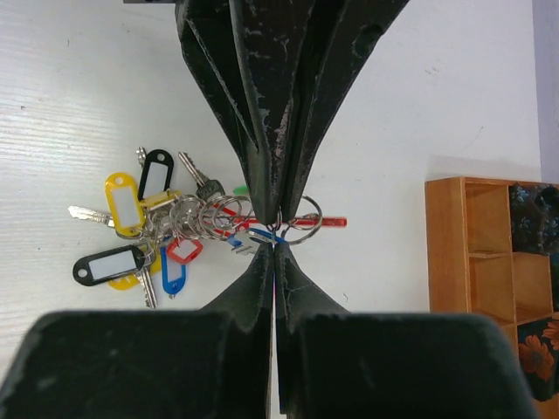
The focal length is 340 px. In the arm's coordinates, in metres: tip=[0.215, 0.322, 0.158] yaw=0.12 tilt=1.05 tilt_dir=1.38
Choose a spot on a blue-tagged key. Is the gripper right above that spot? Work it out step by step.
Blue-tagged key: pixel (173, 271)
Where the gripper would land: (193, 244)
Error right in the image ≈ -0.015 m
Error up in the image ≈ -0.021 m
Image right, in the arm's axes = (cos(yaw), sin(yaw)) = (cos(0.12), sin(0.12)) = (0.993, 0.120)
Image up, in the arm's axes = (-sin(yaw), cos(yaw)) = (-0.120, 0.993)
Move = error right × image right + error up × image up = -0.015 × (0.993, 0.120) + (-0.021) × (-0.120, 0.993) = (-0.012, -0.023) m
New position = tip + move = (0.215, 0.322) + (-0.012, -0.023) = (0.203, 0.299) m
Distance to move = √((-0.012)² + (-0.023)²) = 0.026 m
Lined up (within 0.02 m)? 0.026 ≥ 0.02, so no
